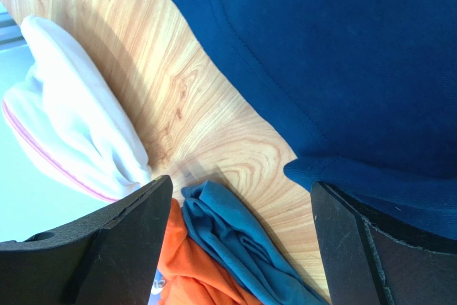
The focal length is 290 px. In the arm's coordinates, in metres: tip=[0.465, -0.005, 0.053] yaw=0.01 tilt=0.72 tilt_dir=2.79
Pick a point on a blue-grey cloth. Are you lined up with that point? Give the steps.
Blue-grey cloth: at (375, 68)
Going straight down, the gripper lands at: (283, 149)
Offset right in the image ≈ 0.040 m
Offset up in the image ≈ 0.063 m
Image right, in the arm's axes = (cos(yaw), sin(yaw)) = (cos(0.01), sin(0.01)) = (1.000, 0.010)
Image up, in the arm's axes = (-sin(yaw), cos(yaw)) = (-0.010, 1.000)
Move = offset right * image right + offset up * image up = 0.040 * (1.000, 0.010) + 0.063 * (-0.010, 1.000) = (0.039, 0.063) m
Goal = tip + move = (0.465, -0.005) + (0.039, 0.063) = (0.504, 0.058) m
Distance to move = sqrt(0.039^2 + 0.063^2) = 0.074 m
Lined up (within 0.02 m)? 0.074 >= 0.02, so no
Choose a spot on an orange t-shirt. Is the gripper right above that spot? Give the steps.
Orange t-shirt: at (202, 284)
Going straight down, the gripper lands at: (283, 149)
Offset right in the image ≈ -0.025 m
Offset up in the image ≈ -0.109 m
Image right, in the arm's axes = (cos(yaw), sin(yaw)) = (cos(0.01), sin(0.01)) = (1.000, 0.010)
Image up, in the arm's axes = (-sin(yaw), cos(yaw)) = (-0.010, 1.000)
Move = offset right * image right + offset up * image up = -0.025 * (1.000, 0.010) + (-0.109) * (-0.010, 1.000) = (-0.024, -0.109) m
Goal = tip + move = (0.465, -0.005) + (-0.024, -0.109) = (0.441, -0.114) m
Distance to move = sqrt((-0.024)^2 + (-0.109)^2) = 0.112 m
Lined up (within 0.02 m)? 0.112 >= 0.02, so no
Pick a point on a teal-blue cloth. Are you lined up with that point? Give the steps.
Teal-blue cloth: at (226, 230)
Going straight down, the gripper lands at: (283, 149)
Offset right in the image ≈ -0.031 m
Offset up in the image ≈ -0.082 m
Image right, in the arm's axes = (cos(yaw), sin(yaw)) = (cos(0.01), sin(0.01)) = (1.000, 0.010)
Image up, in the arm's axes = (-sin(yaw), cos(yaw)) = (-0.010, 1.000)
Move = offset right * image right + offset up * image up = -0.031 * (1.000, 0.010) + (-0.082) * (-0.010, 1.000) = (-0.030, -0.082) m
Goal = tip + move = (0.465, -0.005) + (-0.030, -0.082) = (0.435, -0.087) m
Distance to move = sqrt((-0.030)^2 + (-0.082)^2) = 0.087 m
Lined up (within 0.02 m)? 0.087 >= 0.02, so no
